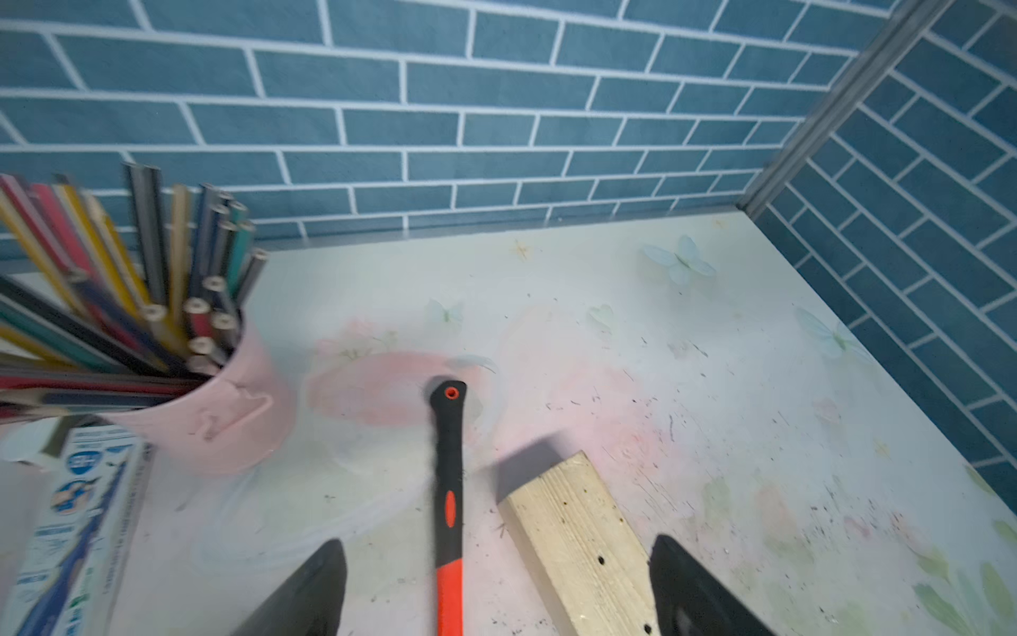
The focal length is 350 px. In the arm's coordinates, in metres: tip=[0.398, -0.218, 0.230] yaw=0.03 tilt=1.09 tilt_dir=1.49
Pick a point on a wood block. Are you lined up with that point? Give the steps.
Wood block: pixel (580, 548)
Going straight down, the gripper lands at: (437, 584)
Error right in the image ≈ 0.104 m
Error up in the image ≈ 0.020 m
Image right, in the arm's axes = (cos(yaw), sin(yaw)) = (cos(0.03), sin(0.03)) = (1.000, 0.030)
Image up, in the arm's axes = (-sin(yaw), cos(yaw)) = (-0.030, 1.000)
Move = error right × image right + error up × image up = 0.104 × (1.000, 0.030) + 0.020 × (-0.030, 1.000) = (0.103, 0.023) m
Target = tip + move = (0.398, -0.218) + (0.103, 0.023) = (0.501, -0.195) m
Length of the move = √(0.103² + 0.023²) = 0.106 m
Lined up (within 0.02 m)? 0.106 ≥ 0.02, so no
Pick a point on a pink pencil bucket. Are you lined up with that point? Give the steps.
Pink pencil bucket: pixel (224, 425)
Going straight down, the gripper lands at: (437, 584)
Error right in the image ≈ -0.149 m
Error up in the image ≈ 0.077 m
Image right, in the arm's axes = (cos(yaw), sin(yaw)) = (cos(0.03), sin(0.03)) = (1.000, 0.030)
Image up, in the arm's axes = (-sin(yaw), cos(yaw)) = (-0.030, 1.000)
Move = error right × image right + error up × image up = -0.149 × (1.000, 0.030) + 0.077 × (-0.030, 1.000) = (-0.151, 0.073) m
Target = tip + move = (0.398, -0.218) + (-0.151, 0.073) = (0.247, -0.145) m
Length of the move = √((-0.151)² + 0.073²) = 0.168 m
Lined up (within 0.02 m)? 0.168 ≥ 0.02, so no
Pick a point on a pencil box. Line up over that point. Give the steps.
Pencil box: pixel (97, 537)
Going straight down, the gripper lands at: (437, 584)
Error right in the image ≈ -0.224 m
Error up in the image ≈ 0.022 m
Image right, in the arm's axes = (cos(yaw), sin(yaw)) = (cos(0.03), sin(0.03)) = (1.000, 0.030)
Image up, in the arm's axes = (-sin(yaw), cos(yaw)) = (-0.030, 1.000)
Move = error right × image right + error up × image up = -0.224 × (1.000, 0.030) + 0.022 × (-0.030, 1.000) = (-0.225, 0.015) m
Target = tip + move = (0.398, -0.218) + (-0.225, 0.015) = (0.173, -0.203) m
Length of the move = √((-0.225)² + 0.015²) = 0.225 m
Lined up before moving (within 0.02 m)? 0.225 ≥ 0.02, so no
